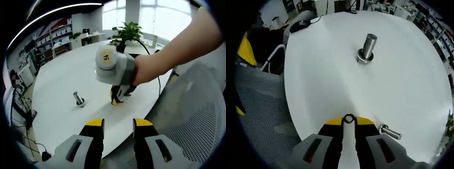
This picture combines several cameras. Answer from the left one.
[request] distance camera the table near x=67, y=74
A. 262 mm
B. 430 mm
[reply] B
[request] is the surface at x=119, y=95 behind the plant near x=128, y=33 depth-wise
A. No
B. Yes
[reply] A
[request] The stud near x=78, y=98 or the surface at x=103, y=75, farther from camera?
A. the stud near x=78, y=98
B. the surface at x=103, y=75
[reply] A
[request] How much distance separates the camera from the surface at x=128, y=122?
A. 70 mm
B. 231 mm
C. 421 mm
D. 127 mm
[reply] B
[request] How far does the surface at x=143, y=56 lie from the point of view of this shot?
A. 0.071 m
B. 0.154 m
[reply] B
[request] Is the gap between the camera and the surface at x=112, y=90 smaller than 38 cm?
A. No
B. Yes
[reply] B
